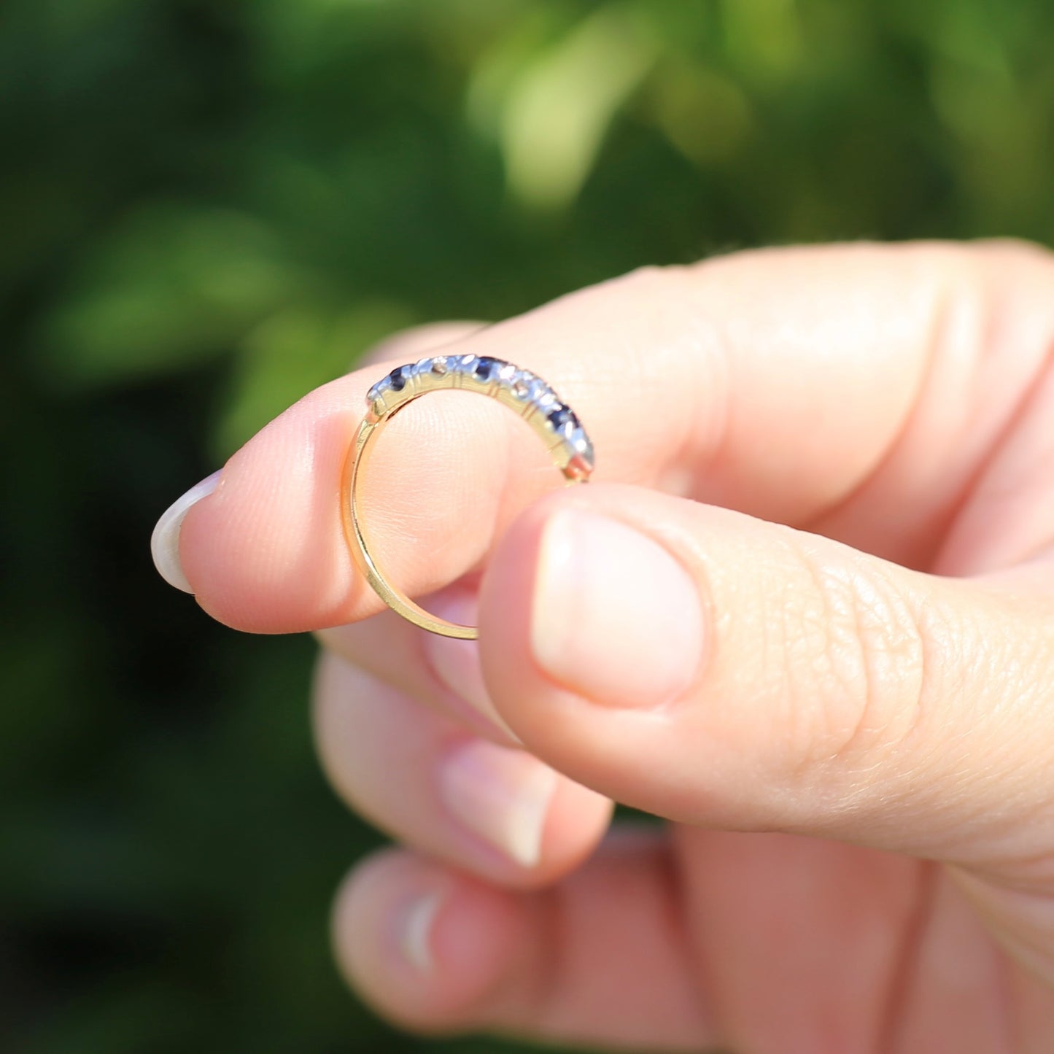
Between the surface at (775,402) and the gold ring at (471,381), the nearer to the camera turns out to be the gold ring at (471,381).
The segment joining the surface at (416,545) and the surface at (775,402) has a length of 4.1 centimeters.
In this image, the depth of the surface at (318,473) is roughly 15.0 centimeters.
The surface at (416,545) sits 15.7 centimeters from the camera.
